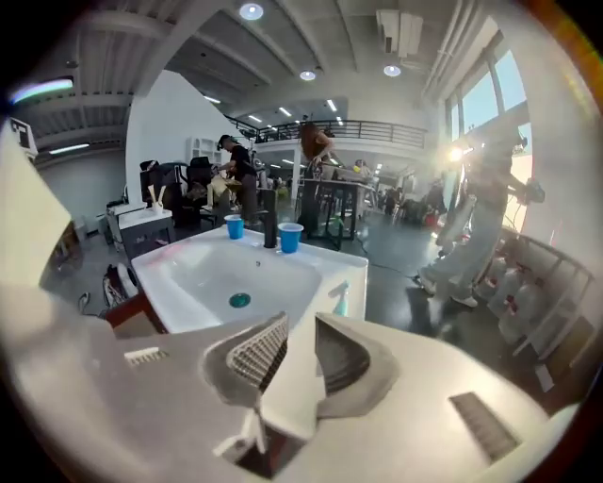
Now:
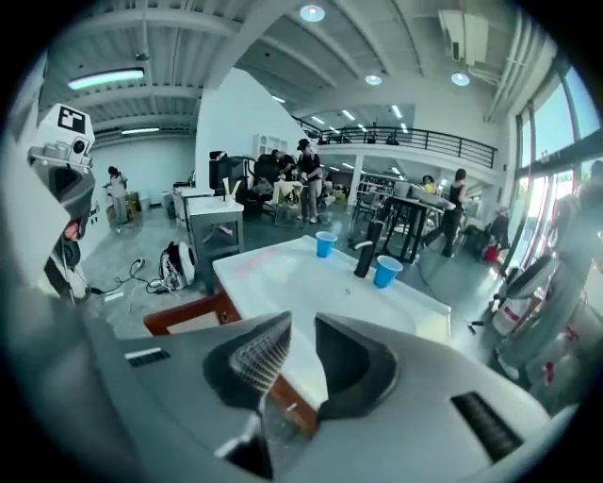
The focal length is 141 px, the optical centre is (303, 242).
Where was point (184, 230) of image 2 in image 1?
[123, 254]
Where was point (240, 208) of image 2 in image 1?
[168, 213]
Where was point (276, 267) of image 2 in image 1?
[187, 254]
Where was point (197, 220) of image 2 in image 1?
[127, 234]
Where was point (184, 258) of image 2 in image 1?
[124, 279]
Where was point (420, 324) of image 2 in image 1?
[332, 278]
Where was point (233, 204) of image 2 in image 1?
[160, 211]
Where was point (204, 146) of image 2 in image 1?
[135, 157]
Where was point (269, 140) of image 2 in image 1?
[203, 142]
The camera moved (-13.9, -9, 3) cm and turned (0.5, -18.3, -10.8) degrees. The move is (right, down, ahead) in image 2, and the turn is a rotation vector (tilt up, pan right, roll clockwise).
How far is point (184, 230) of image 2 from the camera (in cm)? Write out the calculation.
Match in image 1: (123, 254)
Lens distortion: too large to triangulate
Depth by eye ~ 219.4 cm
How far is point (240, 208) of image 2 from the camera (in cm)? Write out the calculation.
Match in image 1: (168, 213)
Lens distortion: too large to triangulate
Depth by eye ~ 105.9 cm
